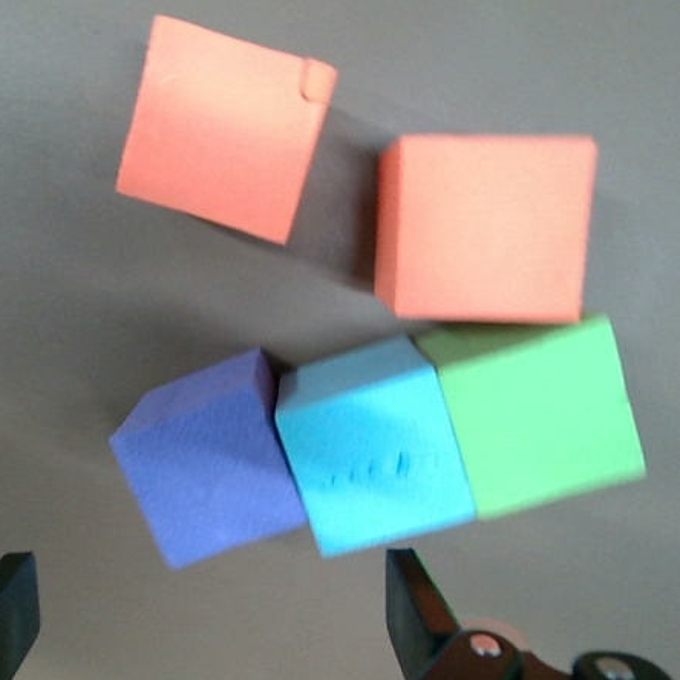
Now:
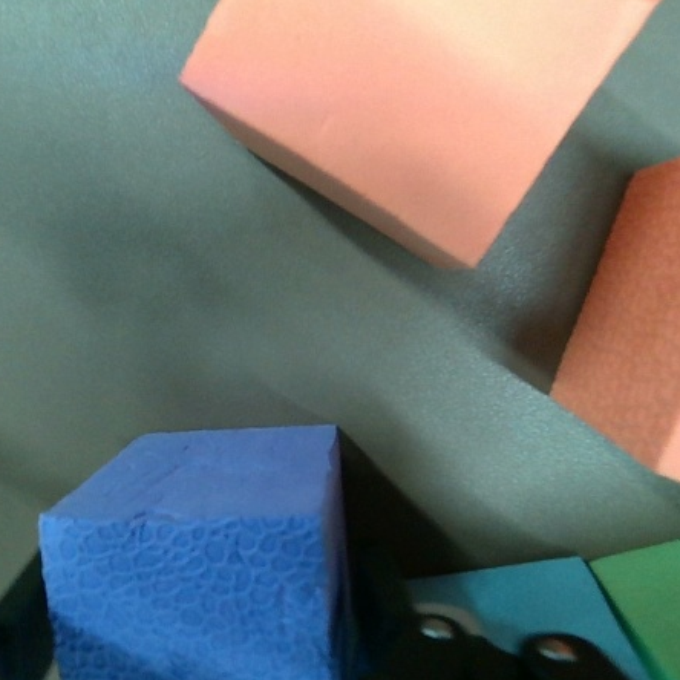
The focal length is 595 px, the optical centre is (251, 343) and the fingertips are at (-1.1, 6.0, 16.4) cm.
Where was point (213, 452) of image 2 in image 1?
[192, 383]
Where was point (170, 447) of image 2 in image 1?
[167, 390]
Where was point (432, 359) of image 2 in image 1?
[302, 292]
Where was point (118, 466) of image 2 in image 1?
[141, 407]
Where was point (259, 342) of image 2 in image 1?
[201, 313]
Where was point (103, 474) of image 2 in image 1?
[134, 412]
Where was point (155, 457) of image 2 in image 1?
[160, 396]
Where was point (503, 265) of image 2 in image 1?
[325, 226]
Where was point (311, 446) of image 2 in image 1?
[245, 362]
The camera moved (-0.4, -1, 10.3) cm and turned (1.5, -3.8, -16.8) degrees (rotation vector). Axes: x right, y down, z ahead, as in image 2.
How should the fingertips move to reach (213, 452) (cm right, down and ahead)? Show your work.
Match in image 1: (192, 383)
Lens distortion: small
With the camera's turn undone = (192, 383) rotated by (-1.5, 3.8, 16.8) degrees = (220, 385)
Parallax in y = 385 − 452 = -67 px
Pixels from centre = 385 − 343 = 42 px
Depth = (focal length × move down − pixels from centre × move ahead) / parallax = (595 × (-1) − 42 × 10.3) / (-67) = (-595 − 432.6) / (-67) = -1027.6 / (-67) = 15.3 cm
Right of the camera = (x − centre x) × depth / focal length = (213 − 251) × 15.3 / 595 = -1.0 cm
Down from the camera = (y − centre y) × depth / focal length = (452 − 343) × 15.3 / 595 = 2.8 cm
From the fingertips = (right, down, depth) − fingertips = (-1.0, 2.8, 15.3) − (-1.1, 6.0, 16.4) = (0.1, -3.2, -1.1) cm
Between the fingers? no
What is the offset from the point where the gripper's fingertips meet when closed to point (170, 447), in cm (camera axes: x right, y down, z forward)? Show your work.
Match in image 1: (167, 390)
Lens distortion: small
With the camera's turn undone = (167, 390) rotated by (-1.5, 3.8, 16.8) degrees = (194, 385)
Parallax in y = 385 − 447 = -62 px
Pixels from centre = 385 − 343 = 42 px
Depth = (focal length × move down − pixels from centre × move ahead) / parallax = (595 × (-1) − 42 × 10.3) / (-62) = (-595 − 432.6) / (-62) = -1027.6 / (-62) = 16.6 cm
Right of the camera = (x − centre x) × depth / focal length = (170 − 251) × 16.6 / 595 = -2.3 cm
Down from the camera = (y − centre y) × depth / focal length = (447 − 343) × 16.6 / 595 = 2.9 cm
From the fingertips = (right, down, depth) − fingertips = (-2.3, 2.9, 16.6) − (-1.1, 6.0, 16.4) = (-1.2, -3.1, 0.2) cm
Between the fingers? no
